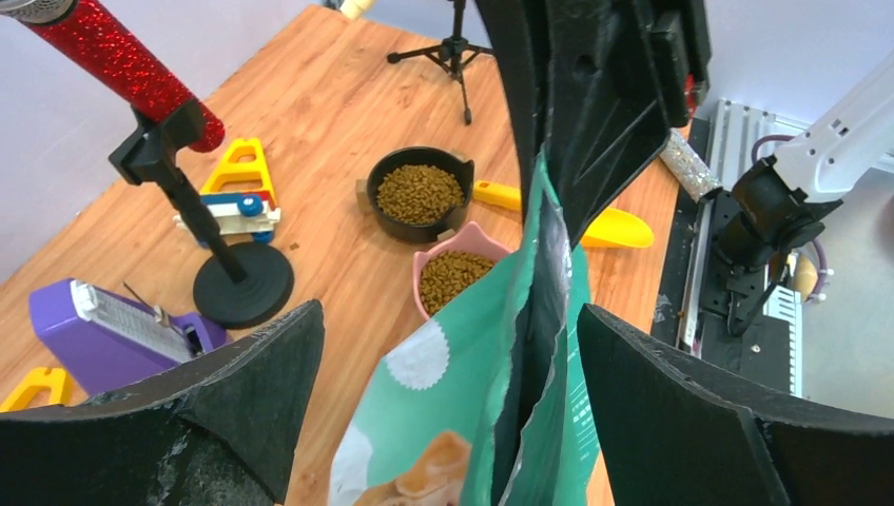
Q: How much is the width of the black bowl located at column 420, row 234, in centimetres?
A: 12.7 centimetres
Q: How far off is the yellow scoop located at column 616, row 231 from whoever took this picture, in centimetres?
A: 53.4 centimetres
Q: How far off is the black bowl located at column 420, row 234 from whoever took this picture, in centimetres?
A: 54.0 centimetres
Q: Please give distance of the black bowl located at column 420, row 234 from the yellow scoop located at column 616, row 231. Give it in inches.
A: 9.1 inches
